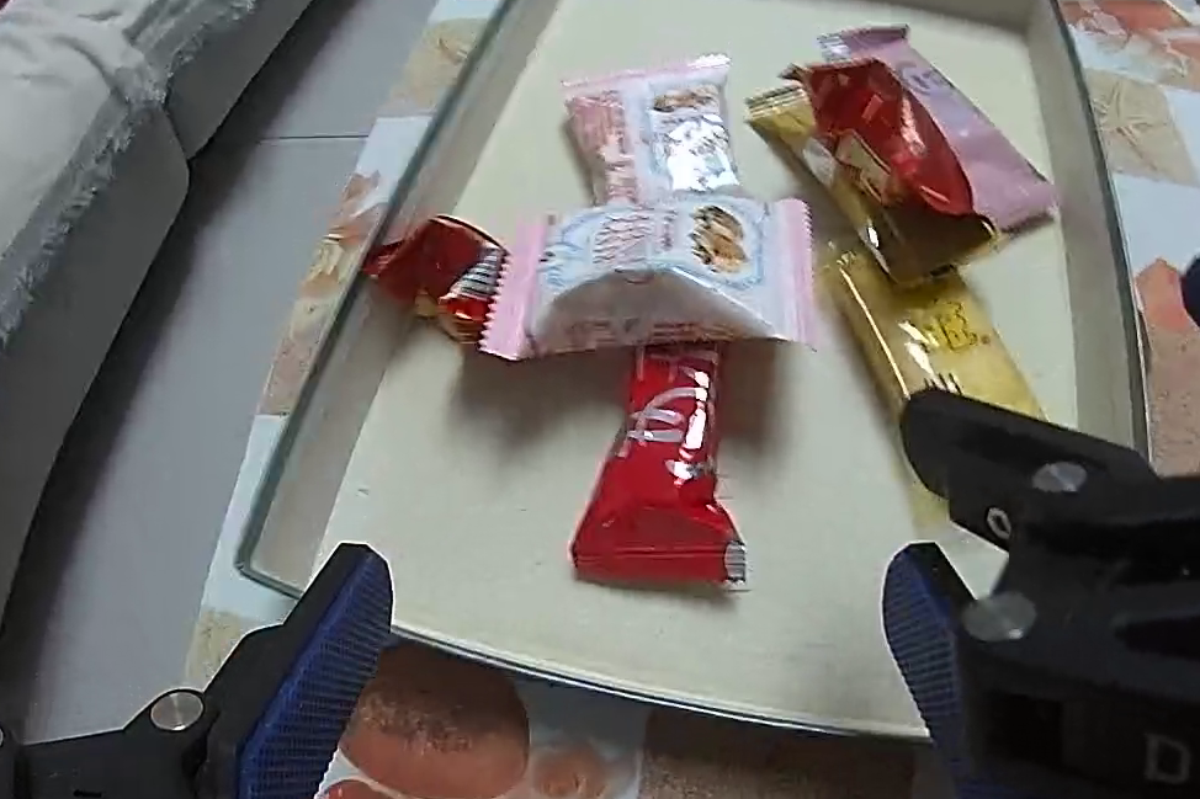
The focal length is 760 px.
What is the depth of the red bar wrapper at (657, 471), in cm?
18.1
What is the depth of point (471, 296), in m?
0.183
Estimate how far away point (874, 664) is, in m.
0.164
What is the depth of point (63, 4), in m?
0.620
